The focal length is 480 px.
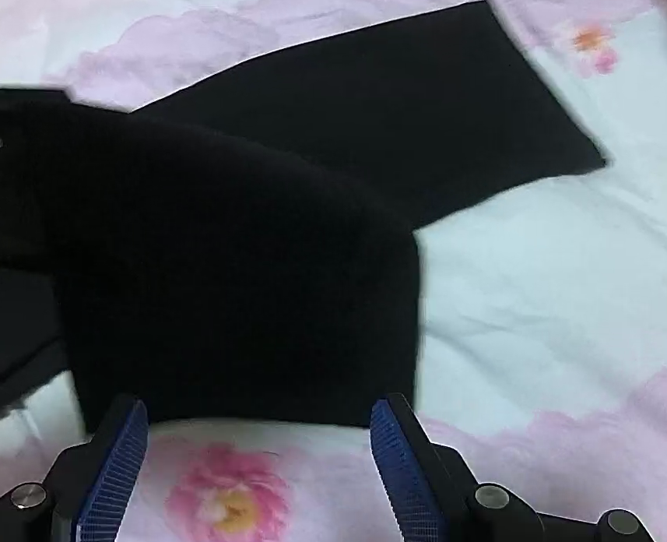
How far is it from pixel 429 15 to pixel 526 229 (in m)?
0.197

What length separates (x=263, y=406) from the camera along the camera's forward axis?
10.02 inches

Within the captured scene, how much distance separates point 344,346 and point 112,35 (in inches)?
15.06

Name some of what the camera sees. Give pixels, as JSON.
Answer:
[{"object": "pants", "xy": [251, 283]}]

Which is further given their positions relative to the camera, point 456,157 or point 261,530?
point 456,157

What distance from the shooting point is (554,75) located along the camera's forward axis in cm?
30.9

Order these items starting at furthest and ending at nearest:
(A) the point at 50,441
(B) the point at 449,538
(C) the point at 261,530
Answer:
1. (A) the point at 50,441
2. (C) the point at 261,530
3. (B) the point at 449,538

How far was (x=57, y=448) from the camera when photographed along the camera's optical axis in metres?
0.273

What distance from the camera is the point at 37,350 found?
303 millimetres

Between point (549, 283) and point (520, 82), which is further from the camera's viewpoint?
point (520, 82)

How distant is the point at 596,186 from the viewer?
0.876 ft

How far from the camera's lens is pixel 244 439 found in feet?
0.839

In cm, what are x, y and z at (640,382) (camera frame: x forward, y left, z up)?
(21.9, -17.1, -5.9)

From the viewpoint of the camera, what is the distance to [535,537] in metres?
0.068

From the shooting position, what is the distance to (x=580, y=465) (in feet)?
0.703

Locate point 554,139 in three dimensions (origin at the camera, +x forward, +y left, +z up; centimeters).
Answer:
(28.5, -14.9, 8.5)

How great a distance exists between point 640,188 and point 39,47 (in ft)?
1.972

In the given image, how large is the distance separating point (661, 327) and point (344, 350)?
18.5cm
